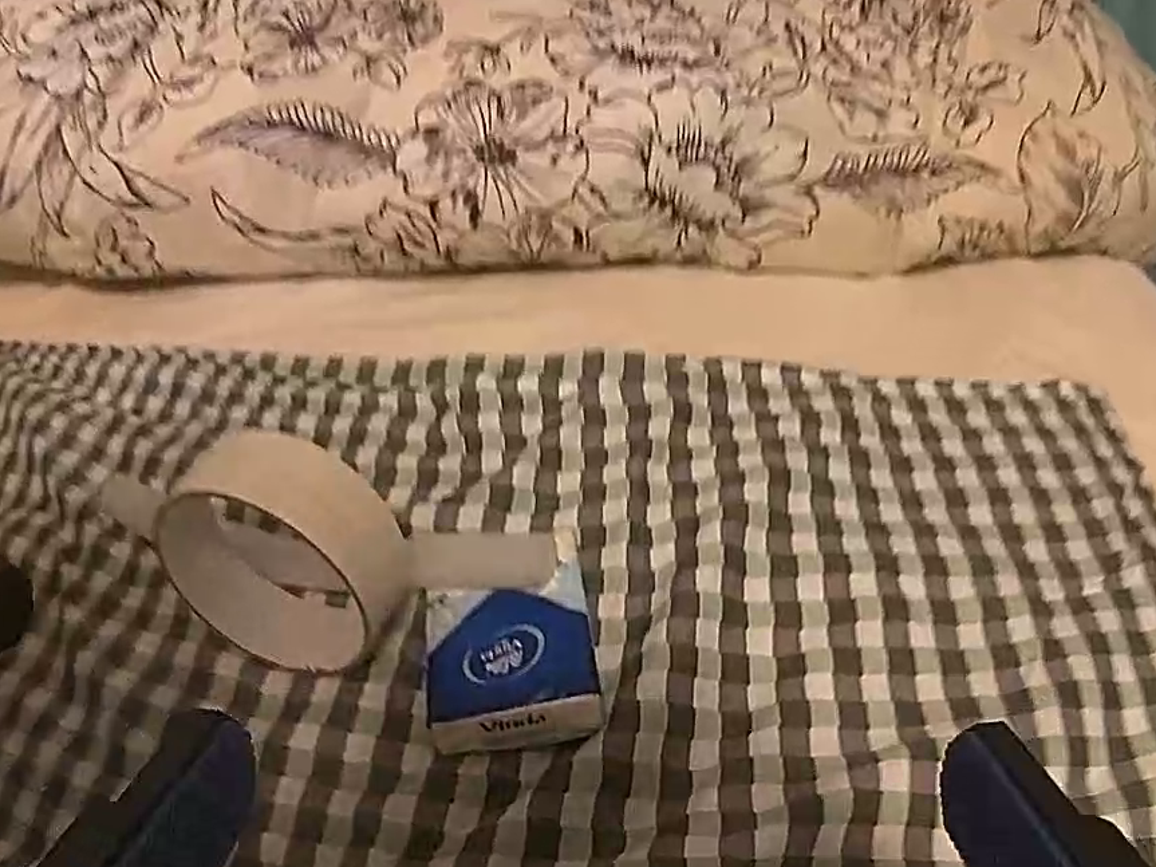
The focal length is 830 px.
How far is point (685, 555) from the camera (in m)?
0.294
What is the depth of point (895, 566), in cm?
28.9
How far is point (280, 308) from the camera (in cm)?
44.5
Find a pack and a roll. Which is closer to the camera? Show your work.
Pack: pixel (516, 676), depth: about 24.0 cm
Roll: pixel (283, 567), depth: about 29.6 cm
Compare the depths: 24.0 < 29.6
Closer to the camera: pack
